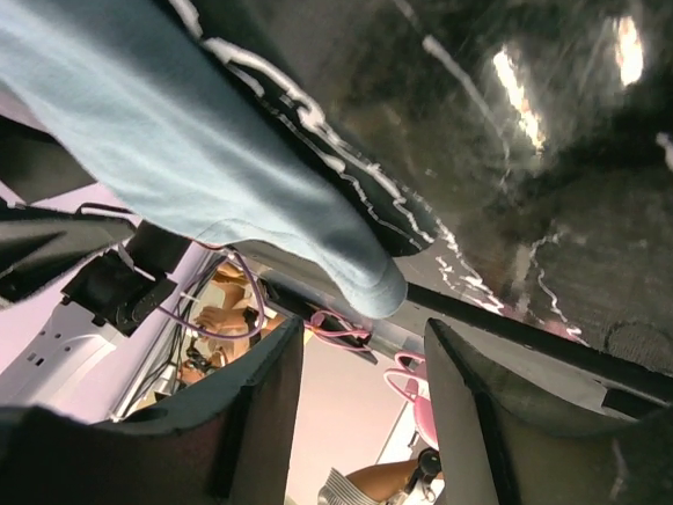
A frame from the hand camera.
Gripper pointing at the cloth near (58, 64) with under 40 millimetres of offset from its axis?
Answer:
no
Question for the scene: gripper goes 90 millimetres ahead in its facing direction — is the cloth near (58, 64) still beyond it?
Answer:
no
